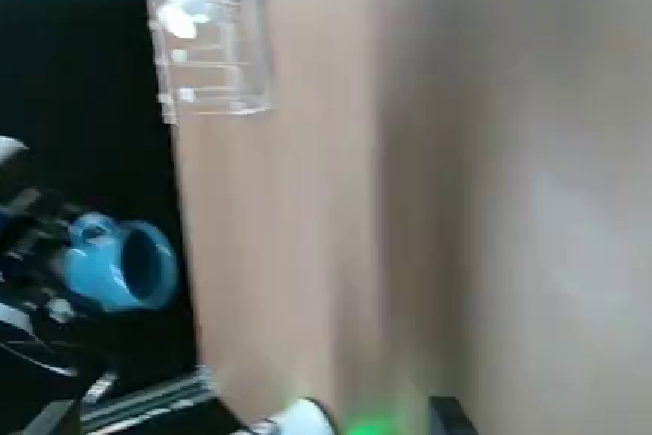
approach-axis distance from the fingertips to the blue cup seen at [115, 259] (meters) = 0.301
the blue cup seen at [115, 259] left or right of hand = left
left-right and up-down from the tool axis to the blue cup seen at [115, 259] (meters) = left: 0.130; down: 0.029
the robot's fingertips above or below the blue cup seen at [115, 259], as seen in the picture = below
